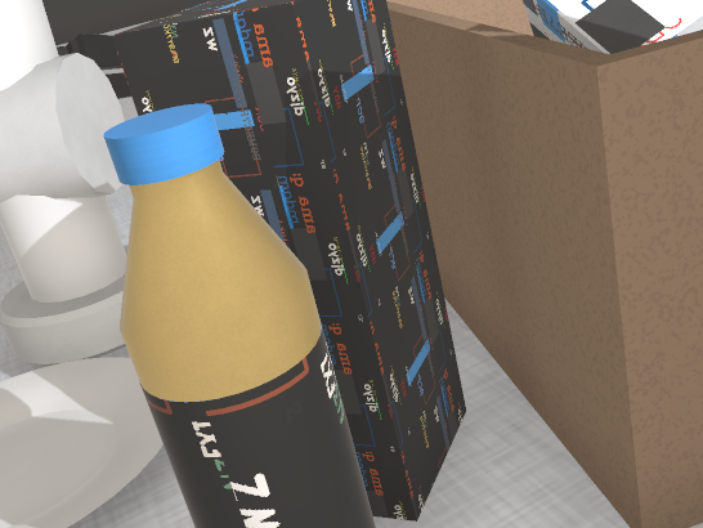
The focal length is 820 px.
How far back from the lens is the bottle at (x=234, y=359)?
A. 104 millimetres B. 329 millimetres C. 224 millimetres D. 152 millimetres
Answer:
C.
Is the surface at (x=201, y=32) at less than 600 millimetres from the camera?
A. No B. Yes
Answer:
B.
Estimate the true distance between the box at (x=328, y=195) and the bottle at (x=234, y=359).
A. 70 millimetres B. 306 millimetres C. 146 millimetres
Answer:
A.
Please report the distance between the lens and the box at (x=328, y=195).
A. 493 millimetres B. 267 millimetres
Answer:
B.
